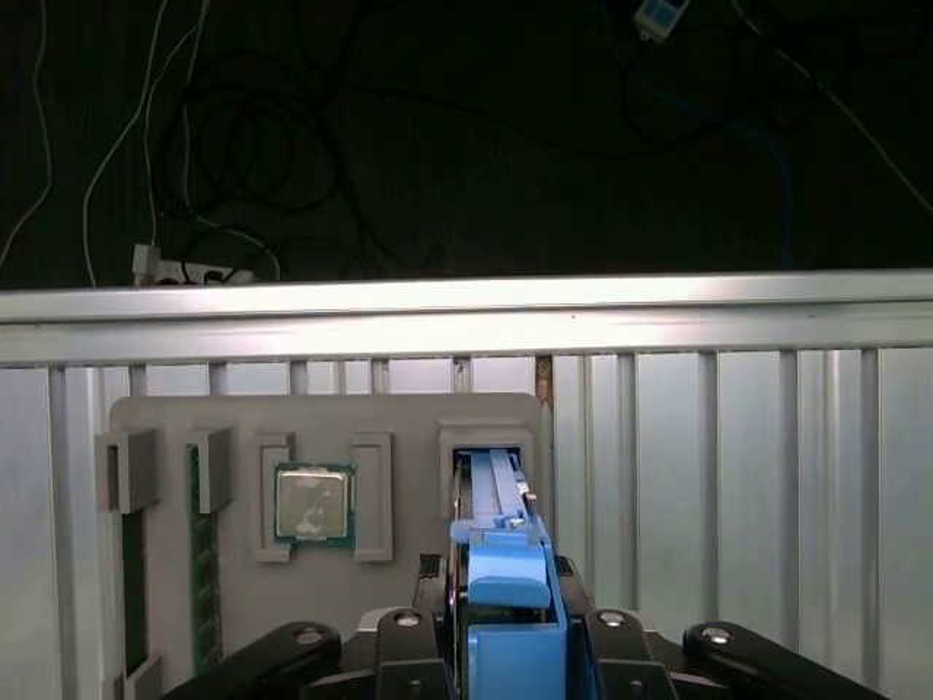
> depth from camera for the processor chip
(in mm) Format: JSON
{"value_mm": 263}
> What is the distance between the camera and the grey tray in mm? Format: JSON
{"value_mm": 274}
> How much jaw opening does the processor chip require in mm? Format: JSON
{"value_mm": 36}
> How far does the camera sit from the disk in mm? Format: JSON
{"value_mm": 129}
